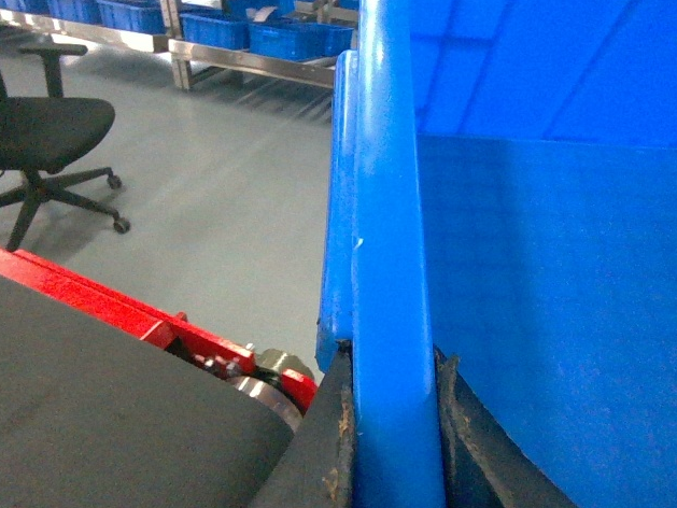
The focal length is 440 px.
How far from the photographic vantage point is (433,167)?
0.992 ft

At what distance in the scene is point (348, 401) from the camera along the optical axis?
0.079 m

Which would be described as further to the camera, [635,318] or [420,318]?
[635,318]

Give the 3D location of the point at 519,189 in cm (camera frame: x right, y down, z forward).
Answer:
(12.4, -4.4, 29.5)

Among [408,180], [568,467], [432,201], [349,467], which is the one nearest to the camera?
[349,467]

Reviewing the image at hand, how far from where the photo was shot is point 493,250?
275mm

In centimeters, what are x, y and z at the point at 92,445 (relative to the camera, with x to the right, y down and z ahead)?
(-18.8, 14.7, 33.1)

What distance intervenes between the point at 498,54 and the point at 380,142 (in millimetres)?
188

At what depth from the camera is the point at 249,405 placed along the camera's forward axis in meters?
0.358

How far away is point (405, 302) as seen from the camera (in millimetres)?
88

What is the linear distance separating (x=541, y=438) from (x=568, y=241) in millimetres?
129

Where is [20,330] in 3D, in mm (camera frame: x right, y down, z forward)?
(-287, 70, 396)

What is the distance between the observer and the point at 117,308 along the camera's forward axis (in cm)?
44.1

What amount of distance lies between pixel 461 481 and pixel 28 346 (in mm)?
433

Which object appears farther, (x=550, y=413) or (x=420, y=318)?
(x=550, y=413)

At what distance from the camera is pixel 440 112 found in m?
0.295

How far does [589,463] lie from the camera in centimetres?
21.1

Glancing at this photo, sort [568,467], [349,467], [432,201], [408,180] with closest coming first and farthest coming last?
[349,467] → [408,180] → [568,467] → [432,201]

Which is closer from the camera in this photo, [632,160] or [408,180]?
[408,180]

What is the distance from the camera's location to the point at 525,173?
30.1 cm

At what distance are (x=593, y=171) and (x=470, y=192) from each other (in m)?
0.092

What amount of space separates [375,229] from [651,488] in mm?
221

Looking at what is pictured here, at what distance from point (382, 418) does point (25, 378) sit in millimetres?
403
